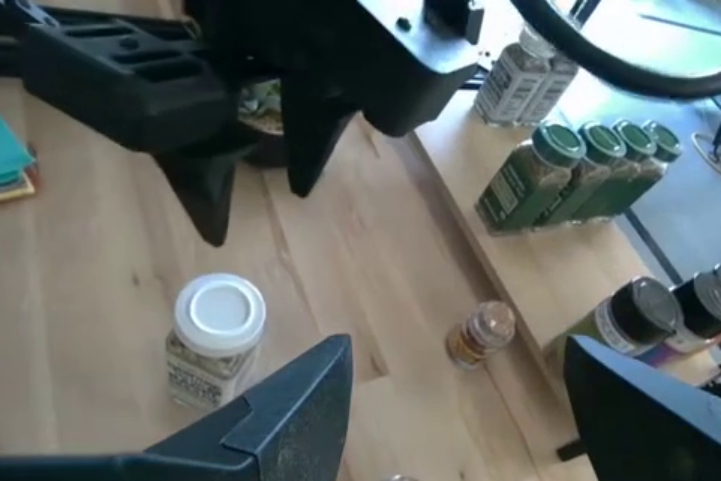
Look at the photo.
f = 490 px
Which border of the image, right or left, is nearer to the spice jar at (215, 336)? left
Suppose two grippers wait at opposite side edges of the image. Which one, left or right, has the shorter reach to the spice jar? left
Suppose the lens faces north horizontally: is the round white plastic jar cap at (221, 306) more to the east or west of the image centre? west
